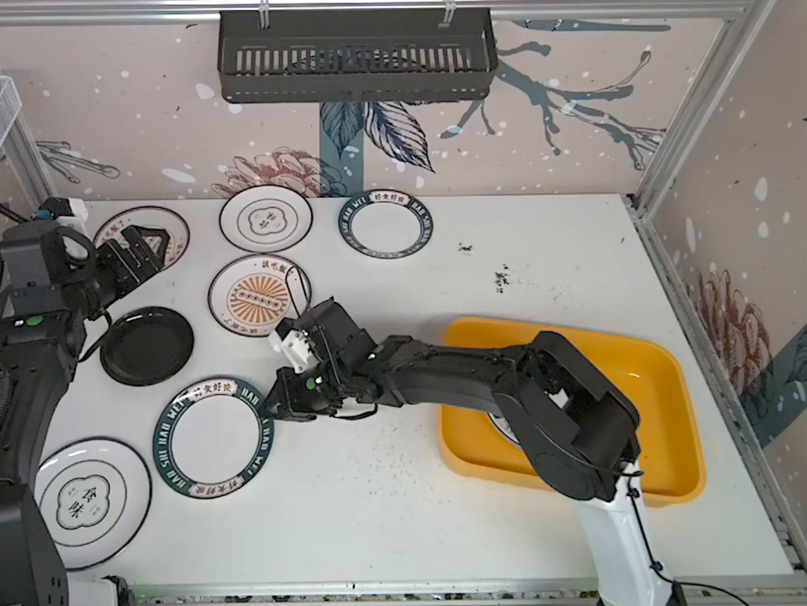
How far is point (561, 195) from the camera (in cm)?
124.9
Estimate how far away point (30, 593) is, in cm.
42.2
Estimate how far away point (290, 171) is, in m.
1.223
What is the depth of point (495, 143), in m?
1.176
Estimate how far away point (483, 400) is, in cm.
58.8
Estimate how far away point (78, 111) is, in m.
1.121
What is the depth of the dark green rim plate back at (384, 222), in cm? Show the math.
Actual span ~ 17.6 cm
Endpoints: (344, 202), (425, 243)
Span in pixels = sqrt((425 - 344)**2 + (243 - 202)**2) = 91 px
Focal length ~ 620 px
Distance from the camera = focal length * actual span / span in pixels = 620 * 17.6 / 91 = 119.9 cm
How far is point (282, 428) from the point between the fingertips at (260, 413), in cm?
4.6
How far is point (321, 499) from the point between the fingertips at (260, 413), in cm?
15.0
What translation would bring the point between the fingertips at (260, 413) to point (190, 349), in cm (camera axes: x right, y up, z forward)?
-11.9, 8.2, 8.1
